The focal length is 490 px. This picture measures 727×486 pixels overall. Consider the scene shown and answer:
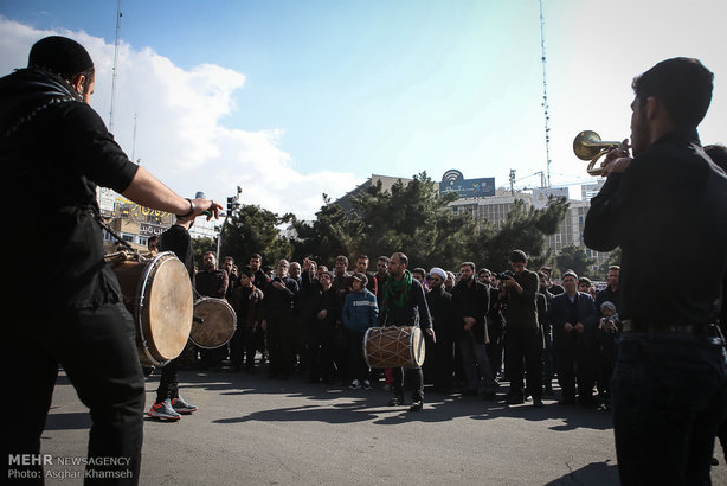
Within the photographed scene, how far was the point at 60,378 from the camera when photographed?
27.4 feet

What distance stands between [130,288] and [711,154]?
12.4 feet

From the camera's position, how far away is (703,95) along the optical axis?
2075 mm

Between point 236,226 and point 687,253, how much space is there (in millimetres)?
27329

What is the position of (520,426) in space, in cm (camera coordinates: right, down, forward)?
(202, 235, 625)

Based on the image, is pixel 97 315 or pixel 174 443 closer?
pixel 97 315

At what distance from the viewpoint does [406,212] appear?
31306mm

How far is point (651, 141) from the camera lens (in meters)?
2.14

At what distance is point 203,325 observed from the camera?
20.0 ft

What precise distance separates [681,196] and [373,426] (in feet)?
15.5

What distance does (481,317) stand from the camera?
9.00m

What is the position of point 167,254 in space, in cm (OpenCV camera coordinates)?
(-134, 8, 332)

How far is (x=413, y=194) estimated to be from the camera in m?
31.4

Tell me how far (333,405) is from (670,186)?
6055 millimetres

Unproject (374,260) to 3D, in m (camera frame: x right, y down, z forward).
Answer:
(0.64, 0.98, 27.67)

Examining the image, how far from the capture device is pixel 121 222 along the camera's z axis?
48184mm

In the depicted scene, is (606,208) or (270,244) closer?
(606,208)

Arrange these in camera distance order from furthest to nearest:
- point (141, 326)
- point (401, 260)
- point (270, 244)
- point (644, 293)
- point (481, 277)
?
point (270, 244) > point (481, 277) > point (401, 260) > point (141, 326) > point (644, 293)

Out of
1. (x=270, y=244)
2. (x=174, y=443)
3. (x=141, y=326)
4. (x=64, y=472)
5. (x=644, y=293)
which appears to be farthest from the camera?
(x=270, y=244)

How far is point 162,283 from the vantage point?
3146 millimetres

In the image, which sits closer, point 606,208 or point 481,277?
point 606,208

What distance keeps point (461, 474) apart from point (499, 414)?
3225 mm

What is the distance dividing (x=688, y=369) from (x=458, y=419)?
5.11 meters
